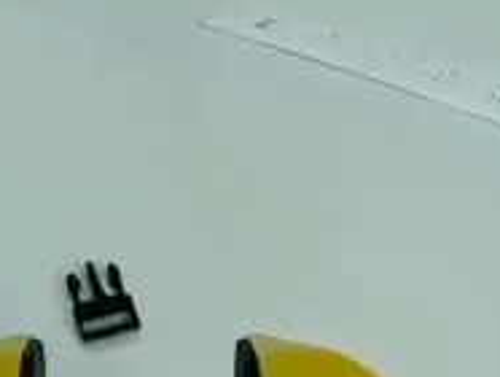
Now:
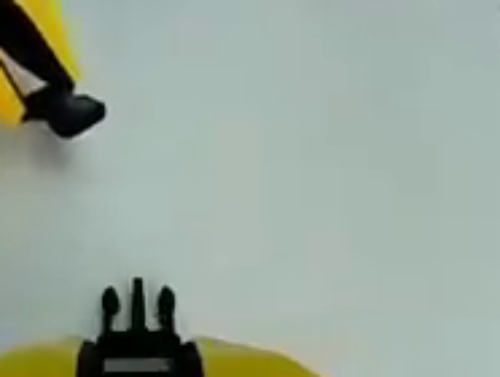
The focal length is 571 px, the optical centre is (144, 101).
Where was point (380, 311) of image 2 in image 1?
out of view
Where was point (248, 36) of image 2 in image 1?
out of view
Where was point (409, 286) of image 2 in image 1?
out of view
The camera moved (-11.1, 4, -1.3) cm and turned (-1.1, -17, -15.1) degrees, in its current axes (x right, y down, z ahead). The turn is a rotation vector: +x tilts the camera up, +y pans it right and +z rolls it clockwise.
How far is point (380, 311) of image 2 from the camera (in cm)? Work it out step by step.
In image 1: out of view, so can't triangulate
Depth ≈ 14.3 cm
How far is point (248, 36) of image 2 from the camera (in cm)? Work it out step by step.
In image 1: out of view, so can't triangulate
Depth ≈ 30.9 cm
